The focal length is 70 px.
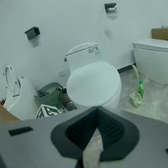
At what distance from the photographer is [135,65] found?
110.4 cm

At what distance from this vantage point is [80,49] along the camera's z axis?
0.676m

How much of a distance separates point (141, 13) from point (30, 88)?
2.078 meters

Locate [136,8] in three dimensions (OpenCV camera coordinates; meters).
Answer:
(0.819, -1.203, 0.583)

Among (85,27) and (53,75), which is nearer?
(85,27)

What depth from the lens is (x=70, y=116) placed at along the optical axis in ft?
0.286

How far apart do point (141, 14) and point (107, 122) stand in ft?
5.219

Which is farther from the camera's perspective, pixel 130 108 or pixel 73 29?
pixel 73 29

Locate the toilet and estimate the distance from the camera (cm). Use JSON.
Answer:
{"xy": [94, 85], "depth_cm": 38.6}

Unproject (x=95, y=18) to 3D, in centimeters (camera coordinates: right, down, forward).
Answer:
(12.3, -87.9, 73.6)

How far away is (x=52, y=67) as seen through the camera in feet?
3.555

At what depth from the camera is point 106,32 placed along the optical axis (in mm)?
834

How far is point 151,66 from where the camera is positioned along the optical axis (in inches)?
25.51

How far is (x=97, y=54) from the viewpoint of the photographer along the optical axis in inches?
26.84

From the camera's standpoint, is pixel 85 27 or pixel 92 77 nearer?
pixel 92 77

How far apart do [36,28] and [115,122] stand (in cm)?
121.8

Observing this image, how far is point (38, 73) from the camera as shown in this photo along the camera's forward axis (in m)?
1.118
